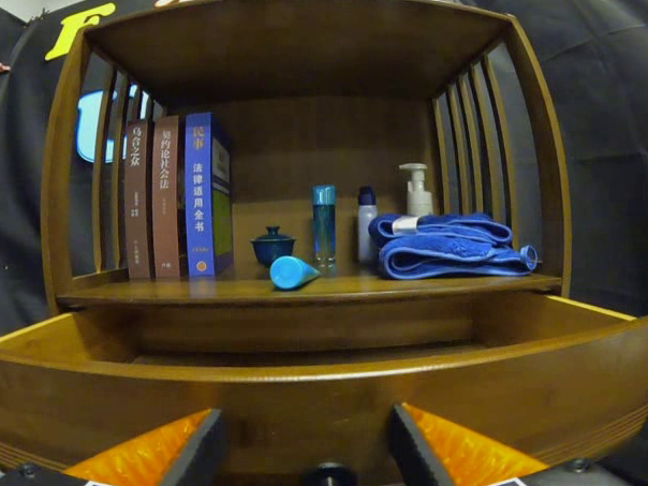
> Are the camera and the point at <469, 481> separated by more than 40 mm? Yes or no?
Yes.
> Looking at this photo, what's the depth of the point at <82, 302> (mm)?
Approx. 305 mm.
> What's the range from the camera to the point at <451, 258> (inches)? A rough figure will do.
Approx. 14 in.
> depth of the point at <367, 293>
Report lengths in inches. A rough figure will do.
Approx. 13 in.
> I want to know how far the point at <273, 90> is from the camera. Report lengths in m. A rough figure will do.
Approx. 0.64 m.
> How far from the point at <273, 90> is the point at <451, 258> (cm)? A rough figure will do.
Approx. 51 cm.
